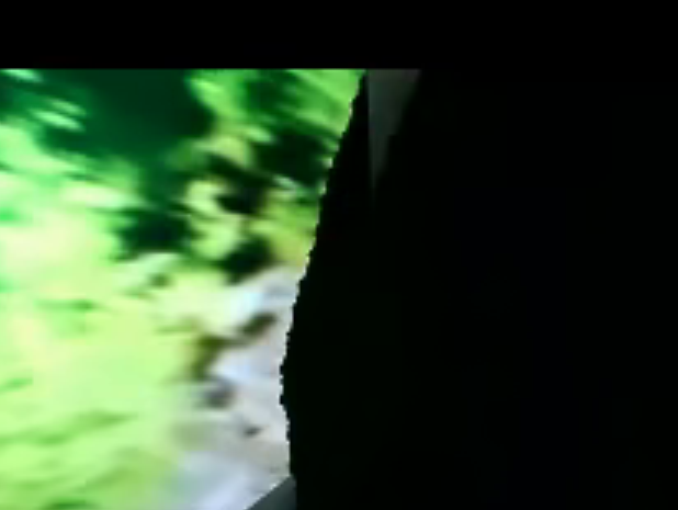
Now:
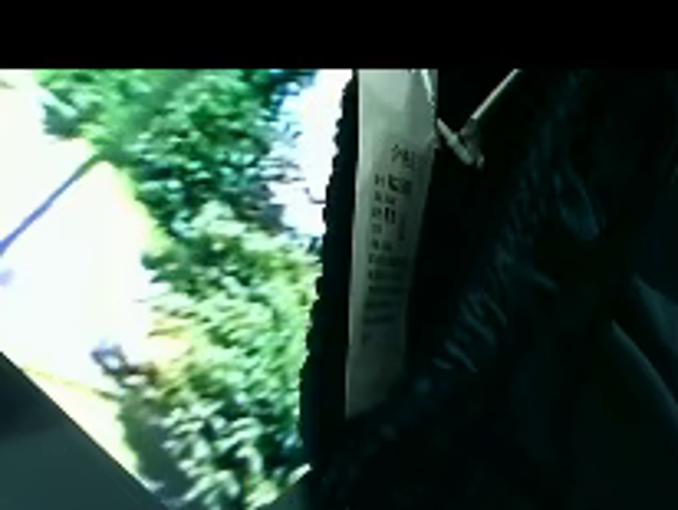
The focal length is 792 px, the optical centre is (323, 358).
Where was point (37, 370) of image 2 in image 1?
out of view
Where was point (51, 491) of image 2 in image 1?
out of view
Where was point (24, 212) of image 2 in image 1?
out of view
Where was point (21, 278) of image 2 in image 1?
out of view
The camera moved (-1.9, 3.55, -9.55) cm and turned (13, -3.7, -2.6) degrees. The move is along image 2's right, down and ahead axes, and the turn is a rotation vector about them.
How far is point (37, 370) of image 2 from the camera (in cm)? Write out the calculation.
Same point in image 1: out of view, so can't triangulate
Estimated depth ≈ 23.8 cm
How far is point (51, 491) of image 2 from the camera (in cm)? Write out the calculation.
Same point in image 1: out of view, so can't triangulate
Estimated depth ≈ 24.9 cm
